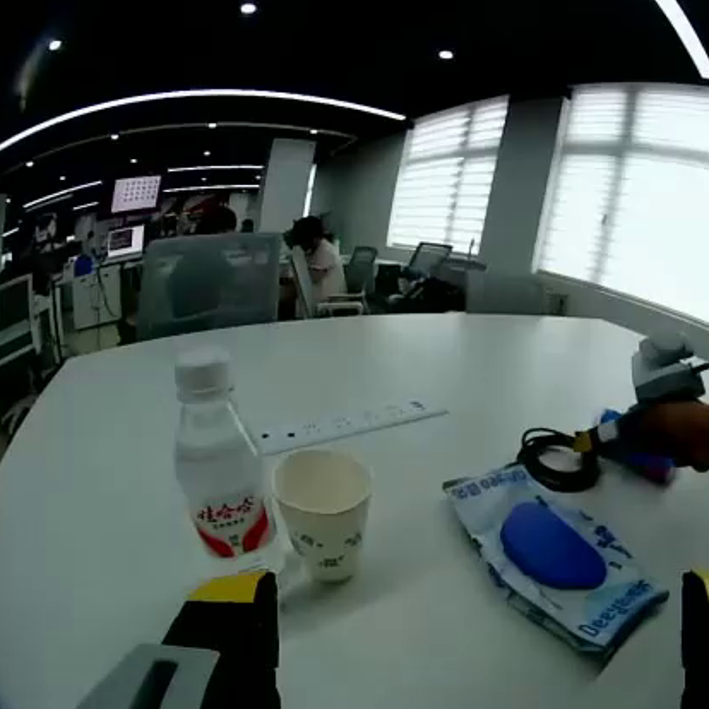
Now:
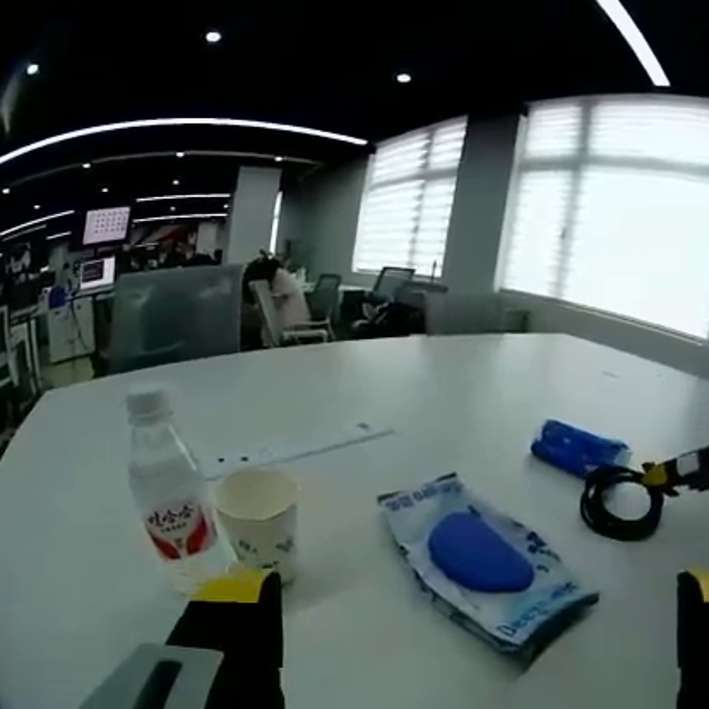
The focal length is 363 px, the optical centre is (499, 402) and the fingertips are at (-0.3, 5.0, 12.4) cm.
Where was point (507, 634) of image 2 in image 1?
[590, 634]
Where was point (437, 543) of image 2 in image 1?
[509, 536]
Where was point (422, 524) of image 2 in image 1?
[491, 514]
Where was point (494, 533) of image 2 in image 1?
[565, 526]
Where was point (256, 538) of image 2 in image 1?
[322, 532]
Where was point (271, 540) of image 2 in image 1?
[341, 534]
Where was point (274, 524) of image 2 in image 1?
[347, 518]
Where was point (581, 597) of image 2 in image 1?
[654, 596]
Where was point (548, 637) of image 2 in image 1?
[624, 636]
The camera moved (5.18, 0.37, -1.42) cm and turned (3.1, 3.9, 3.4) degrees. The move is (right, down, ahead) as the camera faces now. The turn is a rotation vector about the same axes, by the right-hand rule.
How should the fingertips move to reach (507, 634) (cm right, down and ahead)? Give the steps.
Same point in image 1: (590, 634)
Lens distortion: too large to triangulate
Depth by eye ~ 22.6 cm
Right of the camera ~ 0.6 cm
Down from the camera ~ 17.0 cm
Offset = (right, down, depth) - fingertips = (0.6, 17.0, 22.6) - (-0.3, 5.0, 12.4) = (0.9, 12.0, 10.2) cm
Between the fingers? no
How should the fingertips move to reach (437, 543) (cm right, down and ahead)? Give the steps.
Same point in image 1: (509, 536)
Lens distortion: too large to triangulate
Depth by eye ~ 30.7 cm
Right of the camera ~ -5.6 cm
Down from the camera ~ 12.8 cm
Offset = (right, down, depth) - fingertips = (-5.6, 12.8, 30.7) - (-0.3, 5.0, 12.4) = (-5.3, 7.8, 18.3) cm
Between the fingers? no
